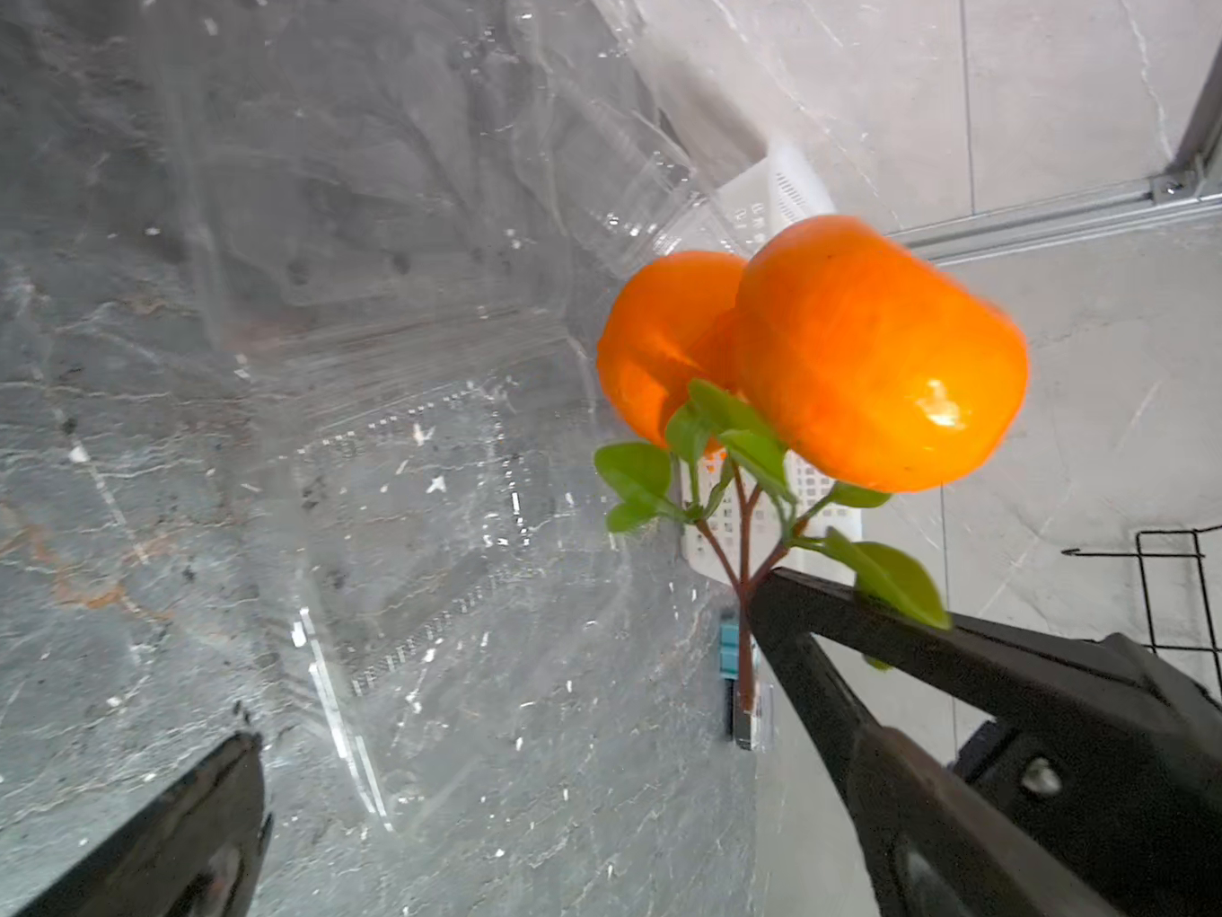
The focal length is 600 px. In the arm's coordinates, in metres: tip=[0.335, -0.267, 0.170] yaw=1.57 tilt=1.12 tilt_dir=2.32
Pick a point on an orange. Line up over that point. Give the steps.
Orange: pixel (881, 363)
Going straight down, the gripper lands at: (131, 678)
Offset right in the image ≈ 0.039 m
Offset up in the image ≈ 0.066 m
Image right, in the arm's axes = (cos(yaw), sin(yaw)) = (cos(1.57), sin(1.57)) = (0.001, 1.000)
Image up, in the arm's axes = (-sin(yaw), cos(yaw)) = (-1.000, 0.001)
Move = offset right · image right + offset up · image up = 0.039 · (0.001, 1.000) + 0.066 · (-1.000, 0.001) = (-0.066, 0.039) m
Target = tip + move = (0.335, -0.267) + (-0.066, 0.039) = (0.269, -0.228) m
Distance to move = √((-0.066)² + 0.039²) = 0.077 m
Already lined up (within 0.02 m)? 0.077 ≥ 0.02, so no
